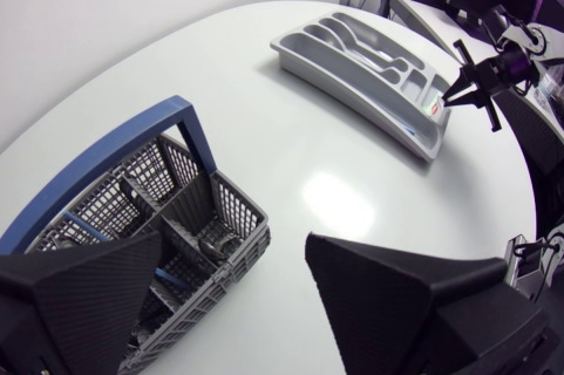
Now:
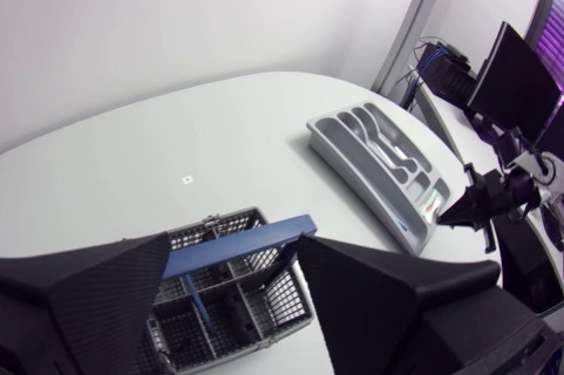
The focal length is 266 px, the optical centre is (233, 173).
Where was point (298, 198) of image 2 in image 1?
[281, 124]
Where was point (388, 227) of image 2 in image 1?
[393, 135]
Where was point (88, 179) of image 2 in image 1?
[58, 170]
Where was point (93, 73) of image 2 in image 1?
[40, 66]
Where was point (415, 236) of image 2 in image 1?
[425, 137]
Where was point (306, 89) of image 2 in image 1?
[268, 16]
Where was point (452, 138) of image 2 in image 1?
[439, 37]
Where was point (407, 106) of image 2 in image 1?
[386, 16]
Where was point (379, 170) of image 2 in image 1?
[365, 74]
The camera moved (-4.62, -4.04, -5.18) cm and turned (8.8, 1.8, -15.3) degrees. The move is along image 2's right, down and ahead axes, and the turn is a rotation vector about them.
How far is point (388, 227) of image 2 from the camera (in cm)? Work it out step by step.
Same point in image 1: (393, 135)
Lens distortion: too large to triangulate
Depth by eye ≈ 45.5 cm
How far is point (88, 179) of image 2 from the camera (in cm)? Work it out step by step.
Same point in image 1: (58, 170)
Lens distortion: too large to triangulate
Depth by eye ≈ 43.7 cm
